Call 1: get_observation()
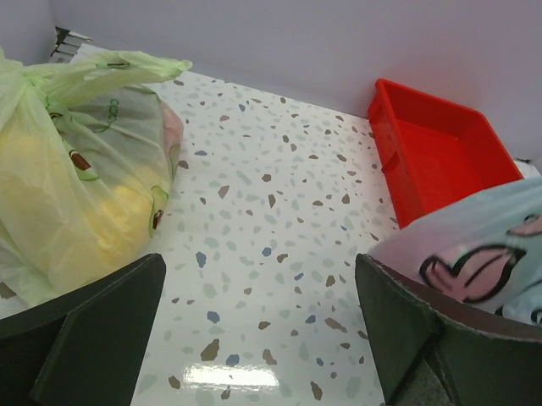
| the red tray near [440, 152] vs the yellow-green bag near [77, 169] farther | red tray |
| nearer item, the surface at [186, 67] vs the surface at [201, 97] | surface at [186, 67] |
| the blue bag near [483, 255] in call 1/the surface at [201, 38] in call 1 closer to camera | blue bag near [483, 255] in call 1 |
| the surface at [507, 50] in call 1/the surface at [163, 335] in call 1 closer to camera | surface at [163, 335] in call 1 |
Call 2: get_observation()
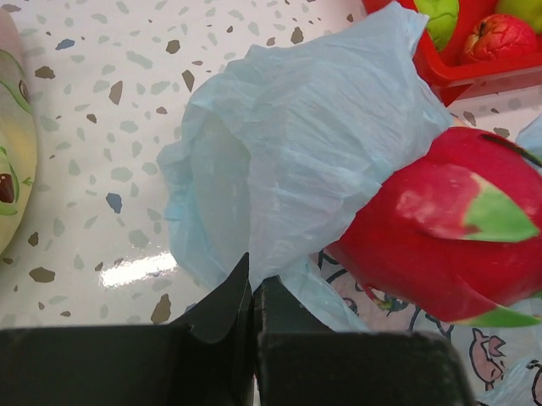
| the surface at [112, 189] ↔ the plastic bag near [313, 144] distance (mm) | 254 |
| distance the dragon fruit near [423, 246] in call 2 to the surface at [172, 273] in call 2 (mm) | 226 |
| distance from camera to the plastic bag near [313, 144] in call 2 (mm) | 115 |
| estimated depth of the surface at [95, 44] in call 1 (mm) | 626 |
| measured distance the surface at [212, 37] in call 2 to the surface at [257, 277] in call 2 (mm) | 337 |
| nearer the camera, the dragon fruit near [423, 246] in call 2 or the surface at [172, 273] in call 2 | dragon fruit near [423, 246] in call 2 |
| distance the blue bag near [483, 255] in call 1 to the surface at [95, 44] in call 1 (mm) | 720 |
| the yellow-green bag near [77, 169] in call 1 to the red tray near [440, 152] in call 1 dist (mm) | 717 |
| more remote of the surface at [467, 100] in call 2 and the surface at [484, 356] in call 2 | surface at [467, 100] in call 2 |
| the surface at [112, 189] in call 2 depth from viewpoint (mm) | 307 |
